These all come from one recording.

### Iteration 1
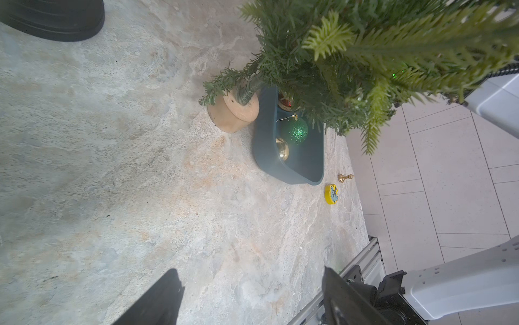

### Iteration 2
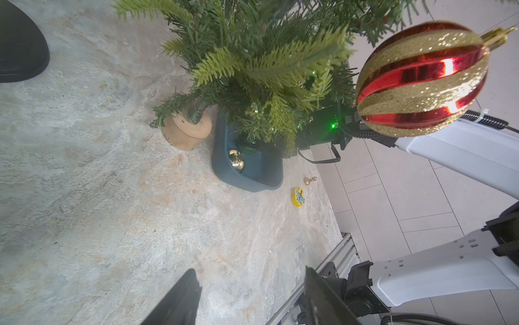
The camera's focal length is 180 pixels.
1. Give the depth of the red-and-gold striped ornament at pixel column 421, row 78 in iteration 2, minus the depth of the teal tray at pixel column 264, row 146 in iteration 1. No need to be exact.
-8 in
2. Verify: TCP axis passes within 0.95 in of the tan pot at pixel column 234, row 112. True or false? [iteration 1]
false
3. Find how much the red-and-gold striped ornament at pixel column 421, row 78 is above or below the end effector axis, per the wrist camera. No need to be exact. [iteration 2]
3 in up
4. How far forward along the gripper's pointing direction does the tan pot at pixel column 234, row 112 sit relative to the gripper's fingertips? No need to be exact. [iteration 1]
9 in
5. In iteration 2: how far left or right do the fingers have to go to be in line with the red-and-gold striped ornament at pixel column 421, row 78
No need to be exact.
5 in right
